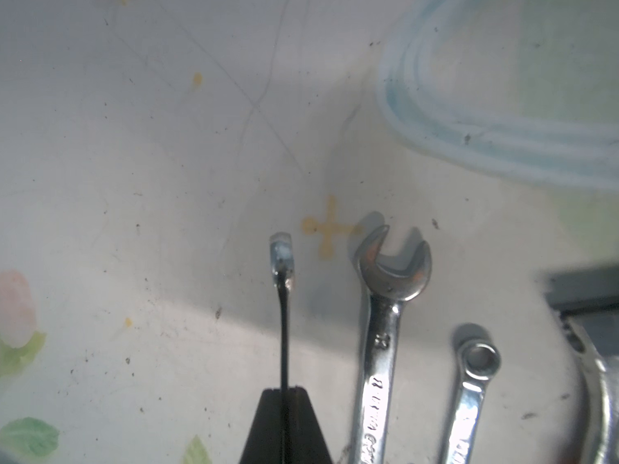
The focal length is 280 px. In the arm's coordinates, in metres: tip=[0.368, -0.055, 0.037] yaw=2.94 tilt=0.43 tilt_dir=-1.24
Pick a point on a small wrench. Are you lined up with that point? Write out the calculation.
Small wrench: at (478, 355)
Going straight down, the gripper lands at: (298, 347)
Error right in the image ≈ 0.069 m
Error up in the image ≈ 0.006 m (measured in the arm's xy plane; from this camera angle, the point appears below the landing spot)
Image right, in the arm's axes = (cos(yaw), sin(yaw)) = (cos(2.94), sin(2.94)) = (-0.980, 0.200)
Image up, in the arm's axes = (-sin(yaw), cos(yaw)) = (-0.200, -0.980)
Move = error right × image right + error up × image up = 0.069 × (-0.980, 0.200) + 0.006 × (-0.200, -0.980) = (-0.069, 0.008) m
Target = tip + move = (0.368, -0.055) + (-0.069, 0.008) = (0.299, -0.047) m
Distance to move = √((-0.069)² + 0.008²) = 0.069 m
Lined up (within 0.02 m)? 0.069 ≥ 0.02, so no
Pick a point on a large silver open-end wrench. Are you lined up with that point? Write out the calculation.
Large silver open-end wrench: at (394, 287)
Going straight down, the gripper lands at: (298, 347)
Error right in the image ≈ 0.038 m
Error up in the image ≈ 0.028 m
Image right, in the arm's axes = (cos(yaw), sin(yaw)) = (cos(2.94), sin(2.94)) = (-0.980, 0.200)
Image up, in the arm's axes = (-sin(yaw), cos(yaw)) = (-0.200, -0.980)
Move = error right × image right + error up × image up = 0.038 × (-0.980, 0.200) + 0.028 × (-0.200, -0.980) = (-0.043, -0.020) m
Target = tip + move = (0.368, -0.055) + (-0.043, -0.020) = (0.325, -0.075) m
Distance to move = √((-0.043)² + (-0.020)²) = 0.047 m
Lined up (within 0.02 m)? 0.047 ≥ 0.02, so no
